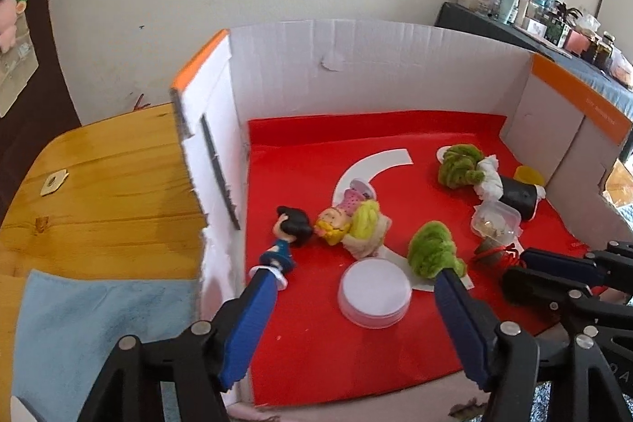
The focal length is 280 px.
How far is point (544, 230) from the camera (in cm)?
19.3
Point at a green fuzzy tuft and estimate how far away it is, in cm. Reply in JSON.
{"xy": [431, 251], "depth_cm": 14.8}
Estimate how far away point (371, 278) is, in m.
0.15
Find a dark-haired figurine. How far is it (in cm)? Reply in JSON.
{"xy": [292, 230], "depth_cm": 15.9}
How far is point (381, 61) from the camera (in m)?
0.20
